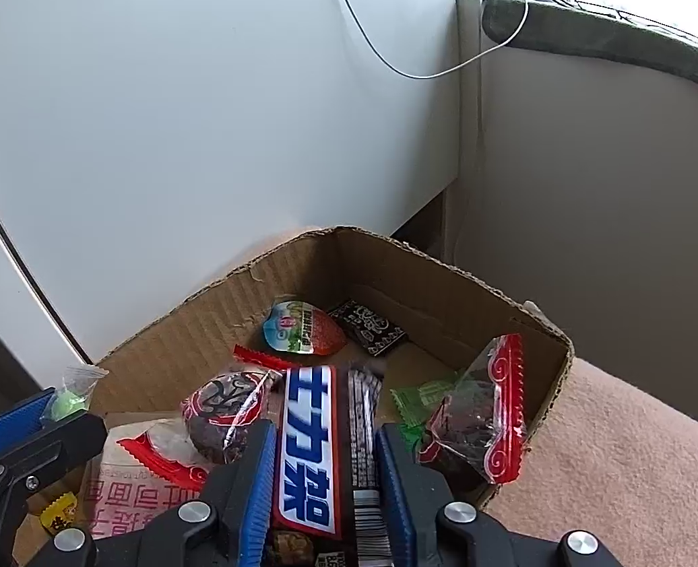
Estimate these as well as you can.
Query: Not the pixel distance, the real one: how far is the spot at pixel (55, 64) from the spot at pixel (83, 260)?
Result: About 13.6 cm.
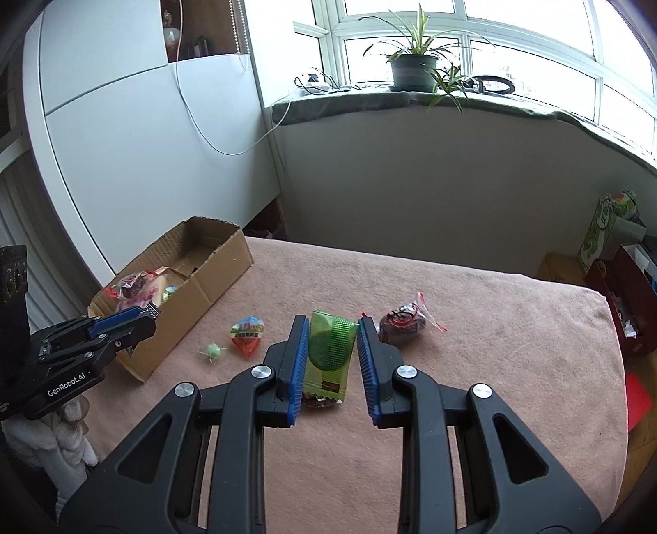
Query: Not the pixel distance, the real one: how far is the spot at pixel (263, 390) from the spot at pixel (424, 293)?
Result: About 25.9 cm.
